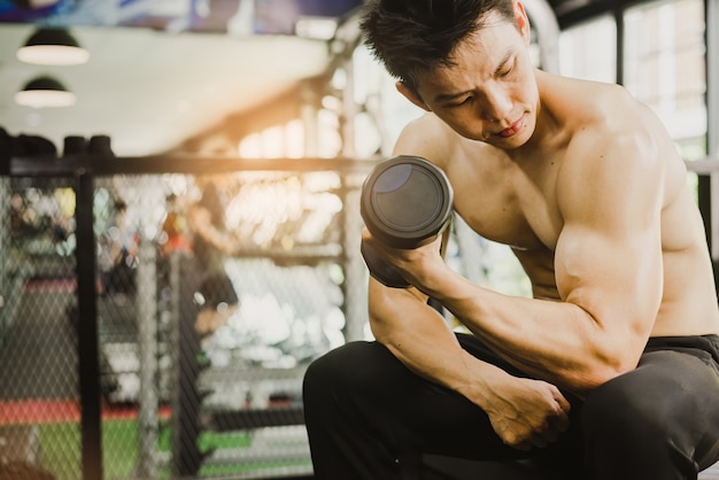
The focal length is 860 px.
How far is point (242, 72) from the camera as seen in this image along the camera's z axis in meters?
9.32

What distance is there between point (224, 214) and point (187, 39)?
622 centimetres

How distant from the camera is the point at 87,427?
2219 mm

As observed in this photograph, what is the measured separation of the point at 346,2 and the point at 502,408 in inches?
168

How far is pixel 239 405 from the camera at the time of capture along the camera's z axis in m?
3.18

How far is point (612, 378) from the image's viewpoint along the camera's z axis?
1243mm

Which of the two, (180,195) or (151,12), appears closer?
(180,195)

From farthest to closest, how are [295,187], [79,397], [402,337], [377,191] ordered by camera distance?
[295,187] → [79,397] → [402,337] → [377,191]

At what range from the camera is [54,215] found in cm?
234

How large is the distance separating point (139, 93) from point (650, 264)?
31.9 ft

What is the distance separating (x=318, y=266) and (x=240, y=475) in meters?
0.87

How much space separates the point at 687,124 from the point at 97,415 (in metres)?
4.40

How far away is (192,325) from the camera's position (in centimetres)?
317

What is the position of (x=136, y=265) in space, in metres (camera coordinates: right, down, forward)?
(-0.79, 0.09, 3.04)

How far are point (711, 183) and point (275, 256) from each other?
145 cm

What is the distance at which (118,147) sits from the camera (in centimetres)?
1227

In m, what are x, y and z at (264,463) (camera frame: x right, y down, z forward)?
(-0.35, 0.84, 3.22)

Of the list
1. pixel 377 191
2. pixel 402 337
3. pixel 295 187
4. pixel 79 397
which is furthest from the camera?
pixel 295 187

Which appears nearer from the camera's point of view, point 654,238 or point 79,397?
point 654,238

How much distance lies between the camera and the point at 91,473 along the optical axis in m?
2.20

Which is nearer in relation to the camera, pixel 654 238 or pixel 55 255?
pixel 654 238

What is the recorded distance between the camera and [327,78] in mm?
4527

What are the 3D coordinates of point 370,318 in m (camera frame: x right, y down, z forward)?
(0.02, 0.14, 1.58)
